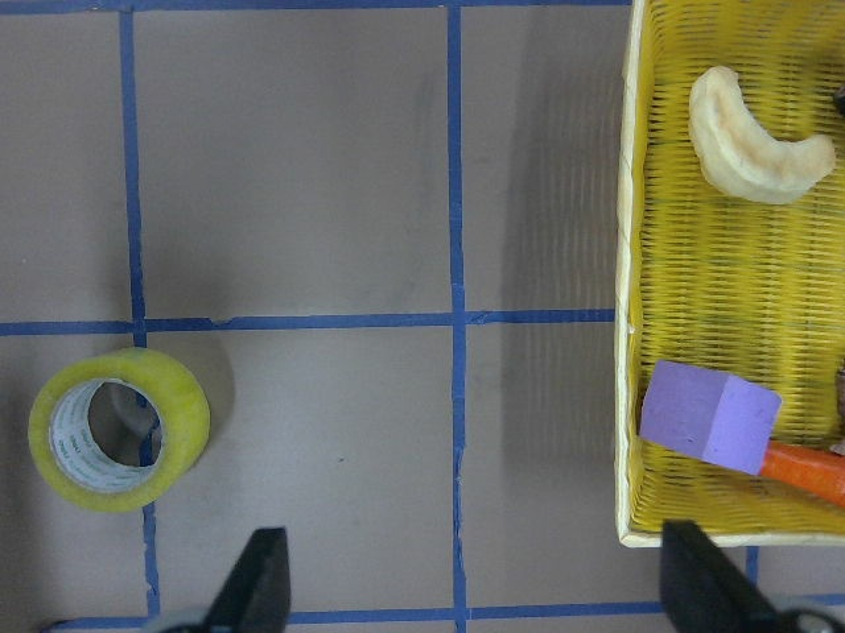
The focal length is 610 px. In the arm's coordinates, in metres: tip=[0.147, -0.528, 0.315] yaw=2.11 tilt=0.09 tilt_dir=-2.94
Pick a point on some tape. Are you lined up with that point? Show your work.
Tape: at (71, 462)
Going straight down, the gripper lands at: (432, 386)
Gap right in the picture: about -0.263 m
Gap up in the picture: about -0.044 m
Picture right, in the arm's axes = (cos(yaw), sin(yaw)) = (cos(2.11), sin(2.11)) = (-0.513, 0.858)
Picture up, in the arm's axes = (-sin(yaw), cos(yaw)) = (-0.858, -0.513)
Move = gap right * picture right + gap up * picture up = -0.263 * (-0.513, 0.858) + (-0.044) * (-0.858, -0.513) = (0.173, -0.203) m
Goal = tip + move = (0.147, -0.528) + (0.173, -0.203) = (0.320, -0.731) m
Length of the move = sqrt(0.173^2 + (-0.203)^2) = 0.267 m
Lined up (within 0.02 m)? 0.267 >= 0.02, so no
